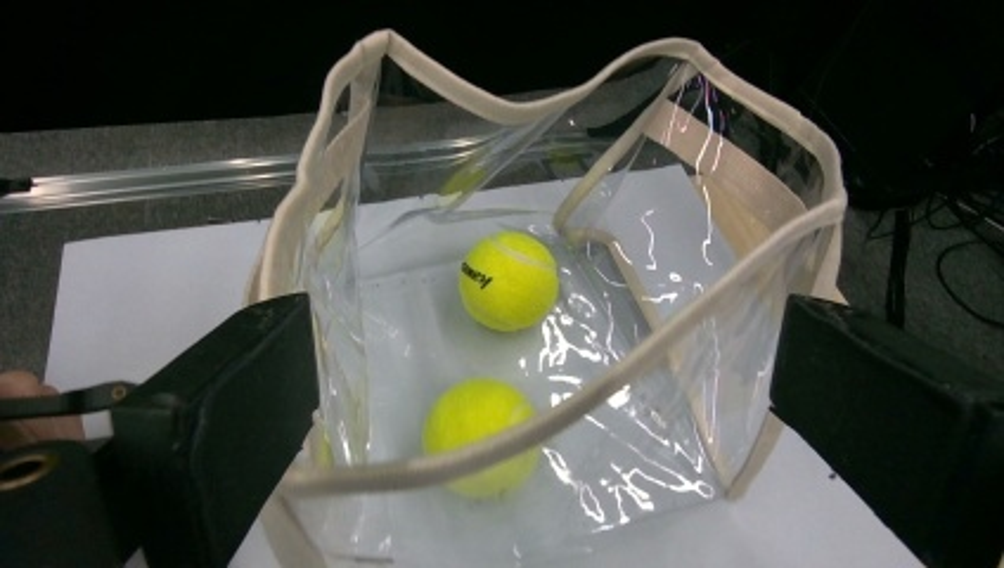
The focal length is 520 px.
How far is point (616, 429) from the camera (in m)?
0.342
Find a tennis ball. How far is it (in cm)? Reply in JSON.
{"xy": [507, 266], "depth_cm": 32.8}
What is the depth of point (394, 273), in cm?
38.5
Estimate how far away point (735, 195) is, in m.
0.321
